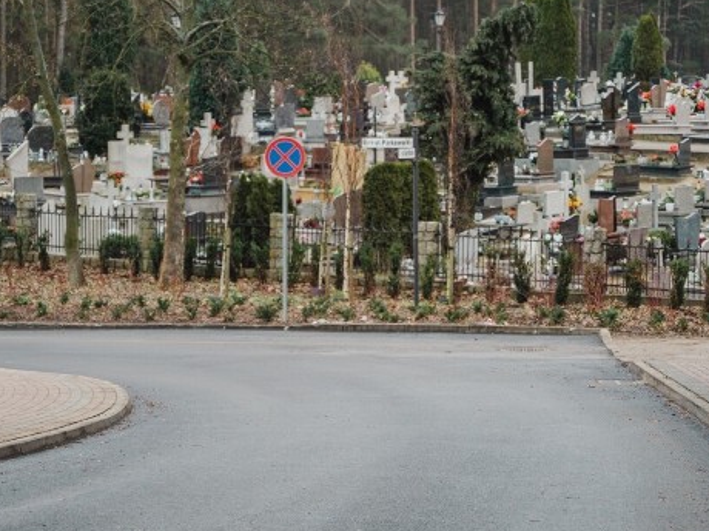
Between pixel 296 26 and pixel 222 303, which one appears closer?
pixel 222 303

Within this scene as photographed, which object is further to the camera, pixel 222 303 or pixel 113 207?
pixel 113 207

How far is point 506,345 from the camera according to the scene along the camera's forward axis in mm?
21440

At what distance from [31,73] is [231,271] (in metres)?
6.90

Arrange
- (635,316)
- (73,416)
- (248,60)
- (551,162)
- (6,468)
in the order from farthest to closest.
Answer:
1. (551,162)
2. (248,60)
3. (635,316)
4. (73,416)
5. (6,468)

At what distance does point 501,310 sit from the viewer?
24407mm

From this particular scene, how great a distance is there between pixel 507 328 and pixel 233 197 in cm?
930

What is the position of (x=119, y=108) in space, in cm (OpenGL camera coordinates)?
(-784, 524, -4692)

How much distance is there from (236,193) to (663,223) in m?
10.0

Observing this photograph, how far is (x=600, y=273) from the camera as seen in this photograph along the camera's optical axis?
83.7 ft

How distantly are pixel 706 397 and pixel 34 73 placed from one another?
1863 centimetres

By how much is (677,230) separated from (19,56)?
14.6 metres

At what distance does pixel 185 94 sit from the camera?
28.3 metres

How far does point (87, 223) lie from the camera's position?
32069 mm

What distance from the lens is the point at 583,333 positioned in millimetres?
23319

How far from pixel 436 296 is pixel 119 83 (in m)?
22.4

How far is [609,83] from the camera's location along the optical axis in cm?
6806

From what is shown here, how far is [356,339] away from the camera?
73.0 ft

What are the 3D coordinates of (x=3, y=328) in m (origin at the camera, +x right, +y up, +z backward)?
(-5.94, -1.07, -23.86)

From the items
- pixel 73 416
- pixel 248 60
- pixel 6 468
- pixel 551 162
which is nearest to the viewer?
pixel 6 468

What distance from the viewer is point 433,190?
31343 millimetres

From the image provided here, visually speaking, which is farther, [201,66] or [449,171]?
[201,66]

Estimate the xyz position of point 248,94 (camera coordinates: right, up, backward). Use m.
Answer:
(-4.11, 6.65, -54.86)
